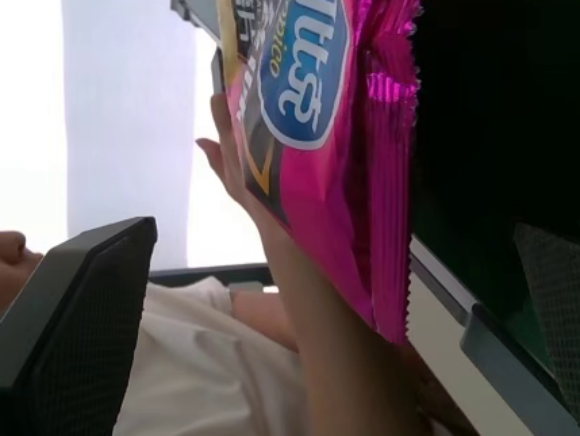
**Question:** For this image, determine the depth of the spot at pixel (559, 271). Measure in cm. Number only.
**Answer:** 8.7

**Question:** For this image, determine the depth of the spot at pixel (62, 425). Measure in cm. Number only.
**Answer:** 6.5

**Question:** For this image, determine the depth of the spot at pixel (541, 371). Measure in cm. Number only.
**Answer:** 11.7

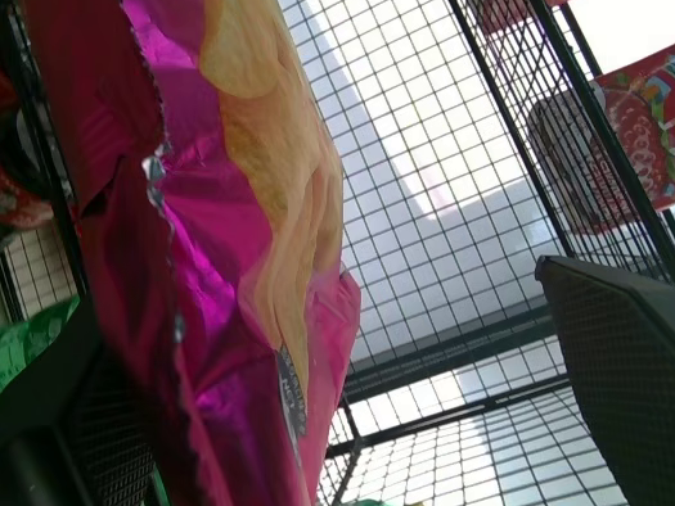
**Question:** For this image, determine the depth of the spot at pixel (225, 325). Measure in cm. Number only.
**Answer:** 5.8

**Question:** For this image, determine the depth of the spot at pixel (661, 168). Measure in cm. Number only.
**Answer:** 22.9

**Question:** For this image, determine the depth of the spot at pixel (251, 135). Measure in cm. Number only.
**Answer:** 6.6

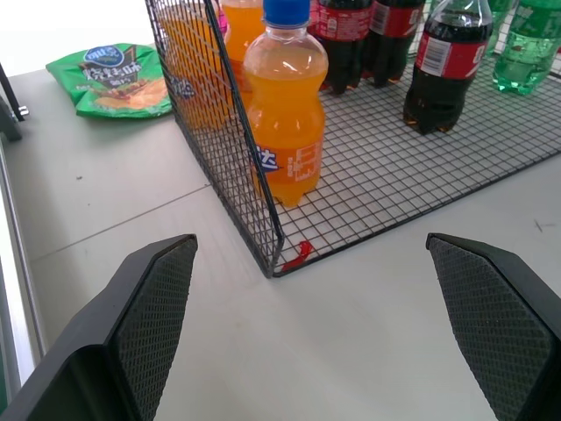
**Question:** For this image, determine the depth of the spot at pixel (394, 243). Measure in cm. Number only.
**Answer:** 27.0

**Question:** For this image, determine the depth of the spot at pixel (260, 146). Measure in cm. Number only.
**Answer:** 25.2

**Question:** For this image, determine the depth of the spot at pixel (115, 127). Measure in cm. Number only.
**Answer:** 39.1

